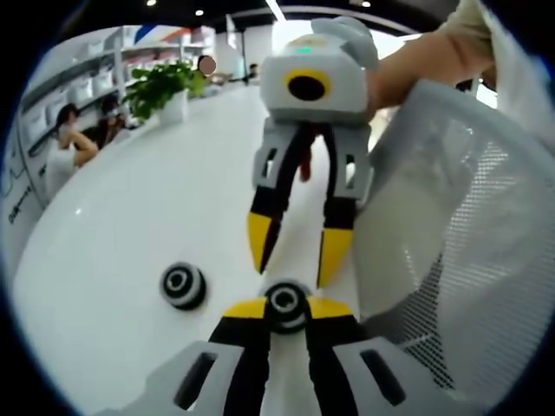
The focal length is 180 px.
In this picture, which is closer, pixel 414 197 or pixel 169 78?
pixel 414 197

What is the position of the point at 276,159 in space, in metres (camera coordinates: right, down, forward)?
(-0.006, -0.042, 0.140)

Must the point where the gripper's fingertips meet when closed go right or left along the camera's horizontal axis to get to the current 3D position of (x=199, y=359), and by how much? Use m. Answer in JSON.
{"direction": "left", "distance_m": 0.033}

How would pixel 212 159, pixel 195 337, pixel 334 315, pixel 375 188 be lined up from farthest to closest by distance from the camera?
1. pixel 212 159
2. pixel 375 188
3. pixel 195 337
4. pixel 334 315

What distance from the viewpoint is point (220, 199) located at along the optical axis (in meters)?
0.24

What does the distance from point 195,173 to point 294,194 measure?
7.03 inches

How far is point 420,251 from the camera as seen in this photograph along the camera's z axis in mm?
139

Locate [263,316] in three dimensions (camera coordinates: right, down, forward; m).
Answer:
(-0.011, 0.054, 0.086)

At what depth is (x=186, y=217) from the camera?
212 mm

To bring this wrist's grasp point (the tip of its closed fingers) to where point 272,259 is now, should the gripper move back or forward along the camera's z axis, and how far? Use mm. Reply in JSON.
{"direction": "forward", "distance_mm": 55}

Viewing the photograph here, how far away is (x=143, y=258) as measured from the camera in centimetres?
16.6

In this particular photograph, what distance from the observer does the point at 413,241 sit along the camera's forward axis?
0.493 ft

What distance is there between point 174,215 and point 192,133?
0.36 metres

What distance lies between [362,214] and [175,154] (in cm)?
40.1

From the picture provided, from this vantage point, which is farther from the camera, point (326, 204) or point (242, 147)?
point (242, 147)

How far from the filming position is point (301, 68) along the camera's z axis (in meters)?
0.08

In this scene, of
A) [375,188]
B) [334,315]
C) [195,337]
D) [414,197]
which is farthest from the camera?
[375,188]

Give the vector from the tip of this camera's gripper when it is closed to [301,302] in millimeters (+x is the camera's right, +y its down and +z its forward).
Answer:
(9, 5, 5)

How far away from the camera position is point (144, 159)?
1.208 feet

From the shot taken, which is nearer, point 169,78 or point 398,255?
point 398,255

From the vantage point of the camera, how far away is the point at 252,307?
3.74 inches

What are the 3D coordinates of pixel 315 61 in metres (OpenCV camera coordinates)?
(0.017, -0.082, 0.074)

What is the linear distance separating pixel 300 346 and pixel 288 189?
0.13m

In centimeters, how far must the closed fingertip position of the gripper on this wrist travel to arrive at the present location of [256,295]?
4.1

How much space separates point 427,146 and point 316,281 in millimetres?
181

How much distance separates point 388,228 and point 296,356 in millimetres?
160

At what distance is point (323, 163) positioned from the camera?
298 mm
